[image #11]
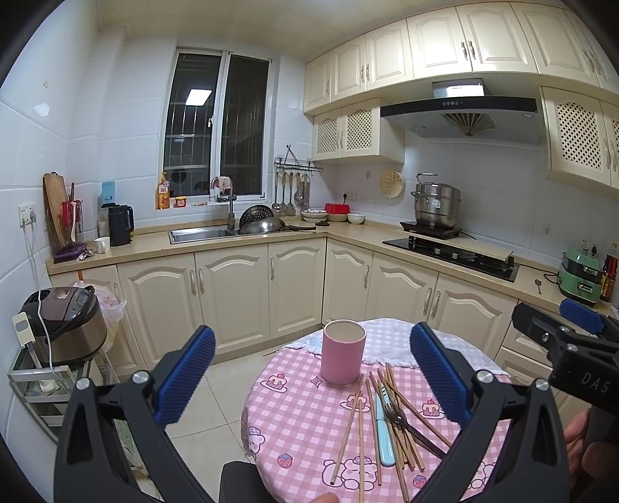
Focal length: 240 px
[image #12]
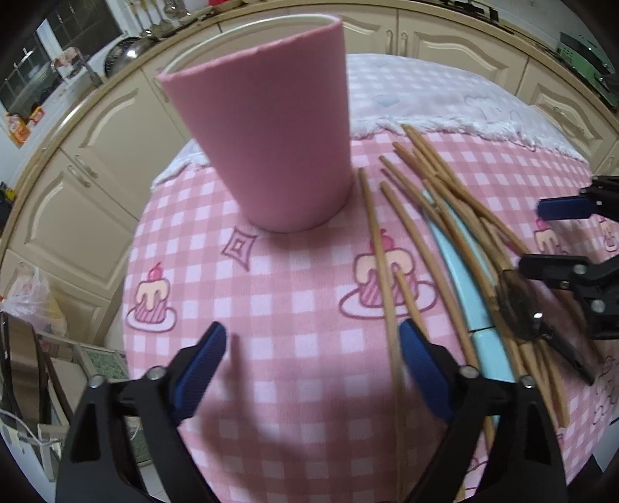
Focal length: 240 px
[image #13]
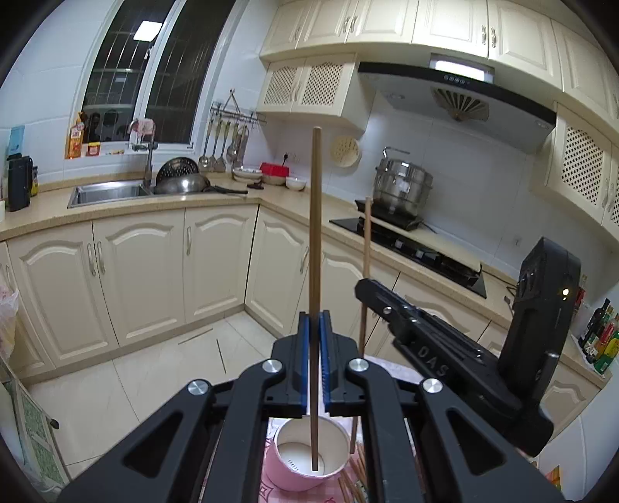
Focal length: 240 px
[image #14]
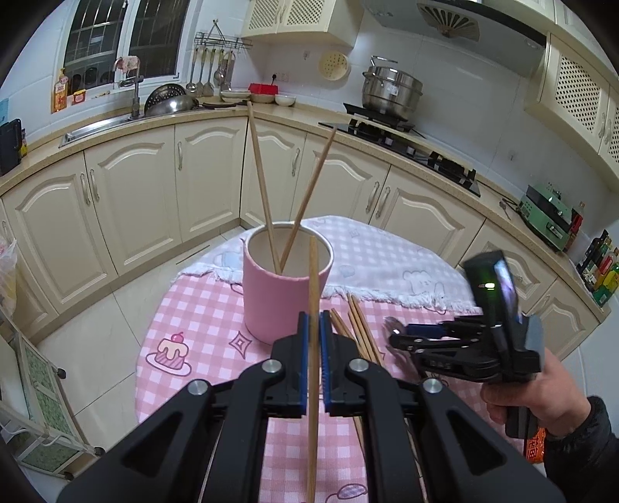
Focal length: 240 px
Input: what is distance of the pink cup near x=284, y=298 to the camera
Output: 196 mm
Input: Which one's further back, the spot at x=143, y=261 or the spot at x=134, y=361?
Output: the spot at x=143, y=261
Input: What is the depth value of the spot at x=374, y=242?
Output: 441 mm
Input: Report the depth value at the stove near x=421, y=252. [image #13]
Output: 889 mm
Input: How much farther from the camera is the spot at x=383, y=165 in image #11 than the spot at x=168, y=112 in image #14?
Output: 939 mm
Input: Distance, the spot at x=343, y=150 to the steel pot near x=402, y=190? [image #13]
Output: 664 mm
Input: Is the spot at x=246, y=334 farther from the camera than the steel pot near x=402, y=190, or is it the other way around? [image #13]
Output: the spot at x=246, y=334
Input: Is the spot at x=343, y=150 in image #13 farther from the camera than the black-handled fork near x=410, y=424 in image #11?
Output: yep
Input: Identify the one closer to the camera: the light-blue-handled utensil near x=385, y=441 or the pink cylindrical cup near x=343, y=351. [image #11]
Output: the light-blue-handled utensil
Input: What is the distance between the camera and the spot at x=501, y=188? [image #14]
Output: 957 mm
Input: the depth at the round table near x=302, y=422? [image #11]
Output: 329 mm
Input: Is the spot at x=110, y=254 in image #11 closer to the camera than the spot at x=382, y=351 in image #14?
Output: nope
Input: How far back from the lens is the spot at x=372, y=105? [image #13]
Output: 1283 mm
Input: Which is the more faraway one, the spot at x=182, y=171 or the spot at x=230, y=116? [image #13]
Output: the spot at x=230, y=116
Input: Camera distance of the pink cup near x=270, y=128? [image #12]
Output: 76 mm
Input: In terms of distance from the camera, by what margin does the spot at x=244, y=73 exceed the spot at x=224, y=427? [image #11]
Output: 608 mm
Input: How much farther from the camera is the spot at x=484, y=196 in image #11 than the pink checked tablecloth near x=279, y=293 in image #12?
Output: 1036 mm
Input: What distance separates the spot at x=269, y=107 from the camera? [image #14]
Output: 1256 mm
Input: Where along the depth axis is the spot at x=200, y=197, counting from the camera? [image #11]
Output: 1623 mm
